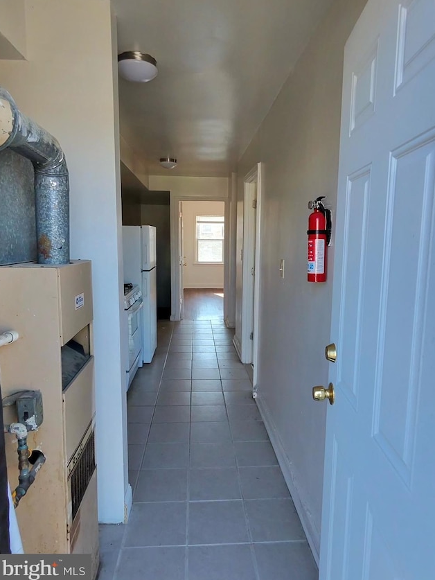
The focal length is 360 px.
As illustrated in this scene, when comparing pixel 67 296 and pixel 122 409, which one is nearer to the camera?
pixel 67 296

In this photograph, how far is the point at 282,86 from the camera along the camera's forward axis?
7.63ft

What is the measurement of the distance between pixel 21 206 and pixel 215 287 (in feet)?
29.7

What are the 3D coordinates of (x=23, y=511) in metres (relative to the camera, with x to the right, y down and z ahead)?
(-0.63, 0.72, 1.17)

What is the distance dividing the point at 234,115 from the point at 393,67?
2.45 m

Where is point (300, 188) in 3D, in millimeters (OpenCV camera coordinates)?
(452, -552, 1970)

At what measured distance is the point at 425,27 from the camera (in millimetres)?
635

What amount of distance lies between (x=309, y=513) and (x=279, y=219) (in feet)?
5.67

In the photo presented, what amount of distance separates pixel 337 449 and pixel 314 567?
2.84 ft

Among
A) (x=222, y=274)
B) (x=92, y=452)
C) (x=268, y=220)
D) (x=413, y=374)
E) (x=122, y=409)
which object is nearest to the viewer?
(x=413, y=374)

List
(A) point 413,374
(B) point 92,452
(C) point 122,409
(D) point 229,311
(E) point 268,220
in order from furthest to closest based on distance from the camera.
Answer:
(D) point 229,311, (E) point 268,220, (C) point 122,409, (B) point 92,452, (A) point 413,374

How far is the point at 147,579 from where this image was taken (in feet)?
4.97

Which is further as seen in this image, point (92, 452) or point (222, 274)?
point (222, 274)

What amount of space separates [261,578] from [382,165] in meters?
1.68

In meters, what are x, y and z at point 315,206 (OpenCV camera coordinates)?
(0.42, -0.36, 1.55)

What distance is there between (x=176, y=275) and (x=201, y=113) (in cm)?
350

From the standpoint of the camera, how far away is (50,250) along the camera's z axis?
1306 mm

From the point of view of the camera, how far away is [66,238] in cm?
135

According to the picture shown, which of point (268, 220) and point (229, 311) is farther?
point (229, 311)

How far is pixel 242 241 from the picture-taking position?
4157 mm

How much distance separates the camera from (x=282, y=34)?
1.74 metres

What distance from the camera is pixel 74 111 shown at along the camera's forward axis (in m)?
1.57

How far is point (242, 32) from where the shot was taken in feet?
5.67
